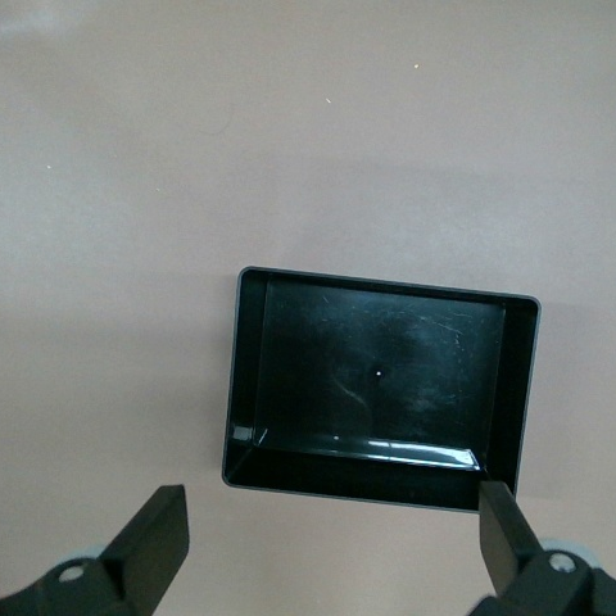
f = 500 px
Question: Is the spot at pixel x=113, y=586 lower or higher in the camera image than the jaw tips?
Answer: Lower

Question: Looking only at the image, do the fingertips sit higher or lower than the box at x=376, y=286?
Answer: Lower

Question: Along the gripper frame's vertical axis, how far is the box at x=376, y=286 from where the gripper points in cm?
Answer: Up 3.6 cm

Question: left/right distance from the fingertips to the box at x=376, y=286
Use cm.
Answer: Right 2.7 cm

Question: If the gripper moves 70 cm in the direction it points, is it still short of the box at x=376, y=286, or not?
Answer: No

